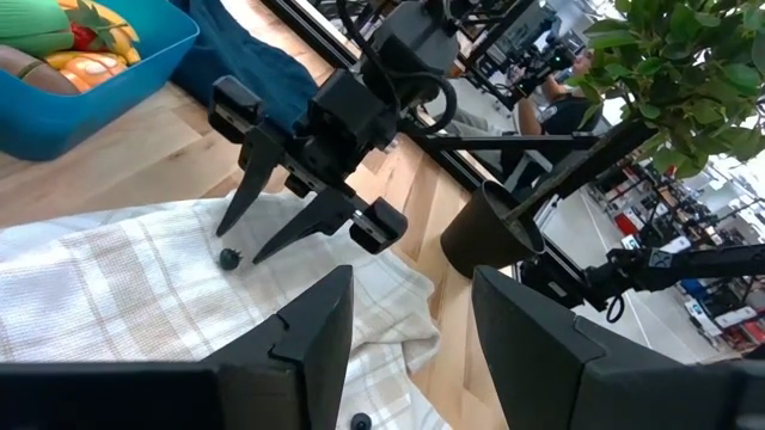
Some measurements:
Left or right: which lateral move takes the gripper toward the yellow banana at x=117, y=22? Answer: left
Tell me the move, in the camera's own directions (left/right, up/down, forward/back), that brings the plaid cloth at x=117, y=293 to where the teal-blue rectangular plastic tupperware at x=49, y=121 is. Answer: left 4.9 centimetres / up 9.9 centimetres / forward 1.2 centimetres
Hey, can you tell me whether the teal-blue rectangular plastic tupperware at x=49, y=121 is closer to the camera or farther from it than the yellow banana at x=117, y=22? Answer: closer
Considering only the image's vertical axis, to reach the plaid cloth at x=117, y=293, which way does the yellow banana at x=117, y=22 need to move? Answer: down
